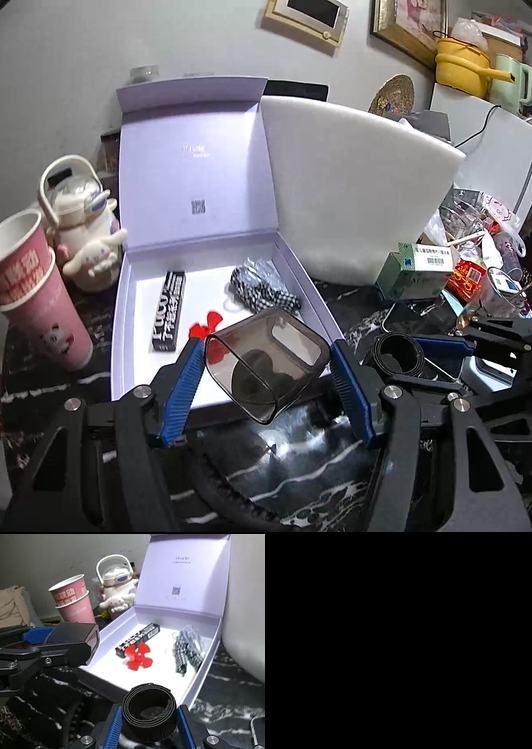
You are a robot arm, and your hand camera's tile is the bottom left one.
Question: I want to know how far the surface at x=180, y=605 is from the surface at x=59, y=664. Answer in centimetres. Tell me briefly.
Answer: The distance of the surface at x=180, y=605 from the surface at x=59, y=664 is about 29.3 cm.

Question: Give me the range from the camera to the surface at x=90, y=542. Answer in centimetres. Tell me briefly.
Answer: The surface at x=90, y=542 lies at roughly 63.3 cm from the camera.

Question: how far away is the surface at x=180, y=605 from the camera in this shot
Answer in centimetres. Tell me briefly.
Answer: From where the picture was taken, the surface at x=180, y=605 is about 34.2 cm away.

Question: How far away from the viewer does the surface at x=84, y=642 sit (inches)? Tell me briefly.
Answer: The surface at x=84, y=642 is at a depth of 5.2 in.

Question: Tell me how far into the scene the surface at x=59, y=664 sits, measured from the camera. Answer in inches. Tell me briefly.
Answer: In this image, the depth of the surface at x=59, y=664 is roughly 4.6 in.

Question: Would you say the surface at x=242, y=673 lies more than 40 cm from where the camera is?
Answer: no

